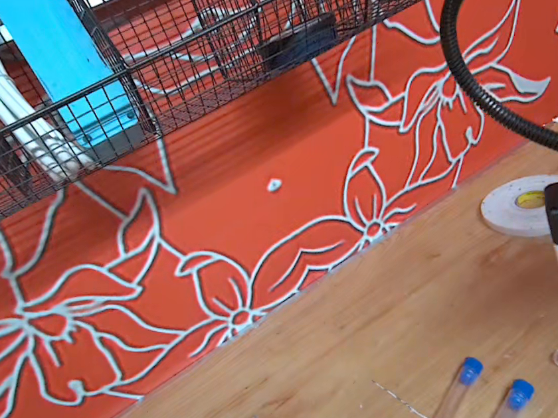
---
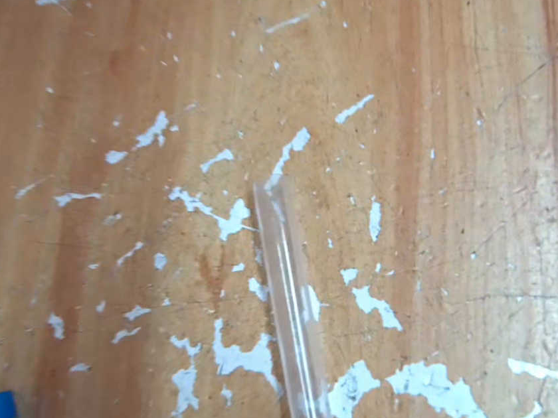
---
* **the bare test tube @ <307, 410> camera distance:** 157 millimeters.
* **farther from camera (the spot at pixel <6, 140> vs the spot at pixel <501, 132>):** The spot at pixel <6, 140>.
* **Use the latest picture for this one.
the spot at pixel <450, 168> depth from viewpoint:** 177 millimeters.
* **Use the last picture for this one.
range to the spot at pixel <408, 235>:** 171 millimeters.
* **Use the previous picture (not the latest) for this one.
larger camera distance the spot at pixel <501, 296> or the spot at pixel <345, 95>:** The spot at pixel <345, 95>.
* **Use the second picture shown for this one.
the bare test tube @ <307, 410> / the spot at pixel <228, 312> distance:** 46 millimeters.
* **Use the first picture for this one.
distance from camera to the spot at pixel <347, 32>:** 450 millimeters.
